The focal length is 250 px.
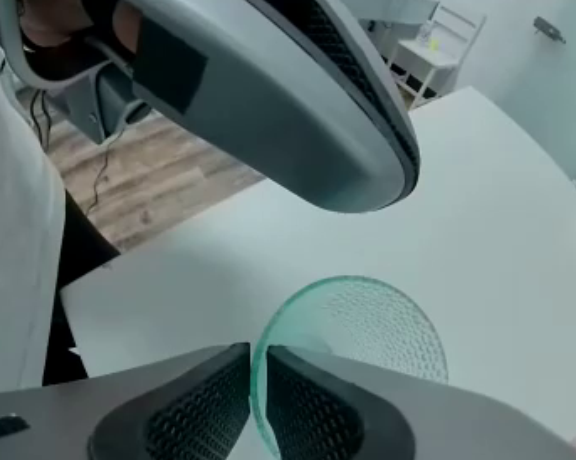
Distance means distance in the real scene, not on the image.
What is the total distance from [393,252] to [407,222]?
0.142ft

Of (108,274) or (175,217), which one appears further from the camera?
(175,217)

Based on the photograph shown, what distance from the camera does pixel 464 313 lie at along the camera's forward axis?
222 mm

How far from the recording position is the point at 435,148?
33.3cm

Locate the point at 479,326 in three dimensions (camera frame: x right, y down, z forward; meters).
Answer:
(0.192, 0.096, 0.217)

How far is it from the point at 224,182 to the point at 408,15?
5.543 ft

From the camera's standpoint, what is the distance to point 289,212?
237 mm

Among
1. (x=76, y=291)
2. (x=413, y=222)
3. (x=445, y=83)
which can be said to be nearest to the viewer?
(x=76, y=291)

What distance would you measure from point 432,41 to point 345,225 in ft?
7.256

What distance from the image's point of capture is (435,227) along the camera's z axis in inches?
10.43

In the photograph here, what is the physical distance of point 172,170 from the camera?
1151 mm

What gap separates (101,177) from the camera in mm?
1061

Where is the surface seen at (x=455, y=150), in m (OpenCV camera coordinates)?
(0.256, -0.117, 0.342)

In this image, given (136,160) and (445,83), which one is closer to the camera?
(136,160)

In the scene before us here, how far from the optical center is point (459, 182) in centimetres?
30.9

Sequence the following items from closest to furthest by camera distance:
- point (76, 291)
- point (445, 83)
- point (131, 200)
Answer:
1. point (76, 291)
2. point (131, 200)
3. point (445, 83)

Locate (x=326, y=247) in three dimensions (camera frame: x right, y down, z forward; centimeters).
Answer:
(3.5, 1.6, 22.8)

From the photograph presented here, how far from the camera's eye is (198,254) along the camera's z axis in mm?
200

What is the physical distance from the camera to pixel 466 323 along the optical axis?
8.54 inches

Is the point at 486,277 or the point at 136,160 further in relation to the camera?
the point at 136,160

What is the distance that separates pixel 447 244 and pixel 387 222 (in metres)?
0.076

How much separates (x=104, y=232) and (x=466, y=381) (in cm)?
124.3

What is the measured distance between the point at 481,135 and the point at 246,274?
465 millimetres
